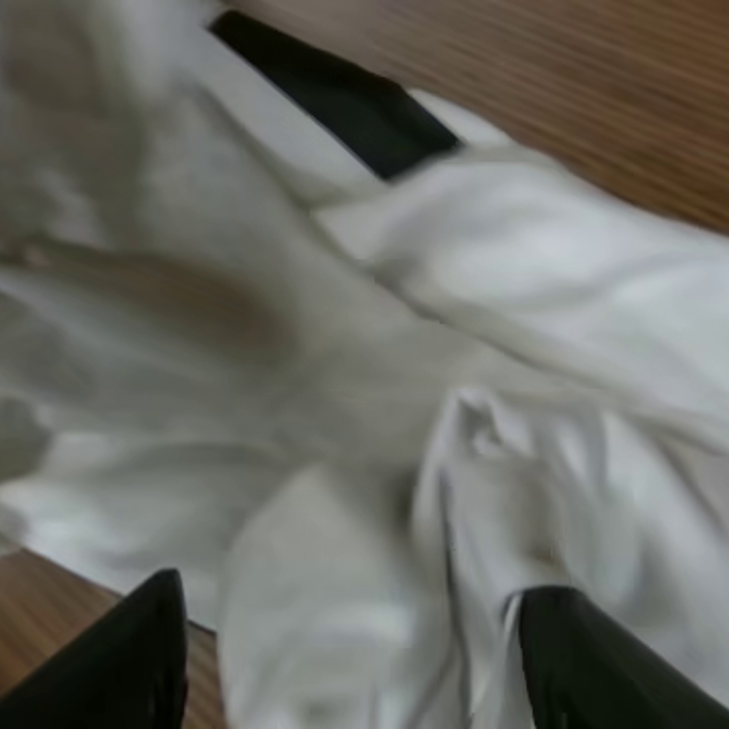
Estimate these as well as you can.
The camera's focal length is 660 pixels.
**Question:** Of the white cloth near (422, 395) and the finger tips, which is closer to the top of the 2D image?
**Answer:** the white cloth near (422, 395)

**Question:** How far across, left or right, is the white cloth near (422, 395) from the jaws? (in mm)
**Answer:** right 14 mm

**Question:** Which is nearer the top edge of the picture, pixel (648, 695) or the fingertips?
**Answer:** the fingertips

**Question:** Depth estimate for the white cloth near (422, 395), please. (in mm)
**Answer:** about 179 mm

